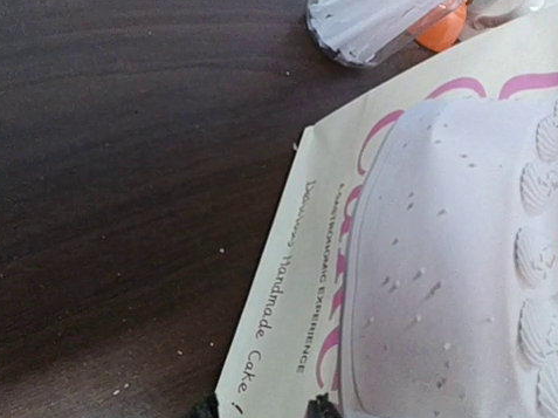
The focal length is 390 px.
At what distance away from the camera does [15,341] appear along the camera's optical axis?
12.8 centimetres

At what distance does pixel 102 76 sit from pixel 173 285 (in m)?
0.11

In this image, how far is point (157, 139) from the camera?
18.6cm

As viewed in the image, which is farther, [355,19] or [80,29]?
[355,19]

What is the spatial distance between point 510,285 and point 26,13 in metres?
0.24

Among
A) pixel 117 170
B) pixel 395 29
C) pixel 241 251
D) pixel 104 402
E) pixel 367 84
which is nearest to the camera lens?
pixel 104 402

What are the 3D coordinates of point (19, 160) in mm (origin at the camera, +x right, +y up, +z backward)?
(-115, 22, -147)

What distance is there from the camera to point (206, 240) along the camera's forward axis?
0.19 m

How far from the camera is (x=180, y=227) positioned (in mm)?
181

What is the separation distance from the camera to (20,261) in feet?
0.45

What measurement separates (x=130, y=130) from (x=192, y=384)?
124 millimetres

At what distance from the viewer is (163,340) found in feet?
0.53

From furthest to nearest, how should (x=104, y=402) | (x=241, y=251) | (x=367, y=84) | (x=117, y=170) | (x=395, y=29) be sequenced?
(x=367, y=84) > (x=395, y=29) > (x=241, y=251) > (x=117, y=170) > (x=104, y=402)

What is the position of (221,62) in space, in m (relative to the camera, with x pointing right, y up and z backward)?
(-0.033, 0.086, -0.220)

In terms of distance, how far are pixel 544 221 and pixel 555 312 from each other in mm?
24

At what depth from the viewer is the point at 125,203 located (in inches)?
6.69

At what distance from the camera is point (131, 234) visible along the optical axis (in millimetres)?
168

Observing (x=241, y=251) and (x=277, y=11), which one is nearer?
(x=241, y=251)

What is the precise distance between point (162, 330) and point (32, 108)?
12.0cm

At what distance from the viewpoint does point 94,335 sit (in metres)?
0.15

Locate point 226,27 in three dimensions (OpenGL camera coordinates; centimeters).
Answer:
(-3.2, 11.4, -22.9)

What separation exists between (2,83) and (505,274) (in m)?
0.21

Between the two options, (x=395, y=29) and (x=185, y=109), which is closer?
(x=185, y=109)
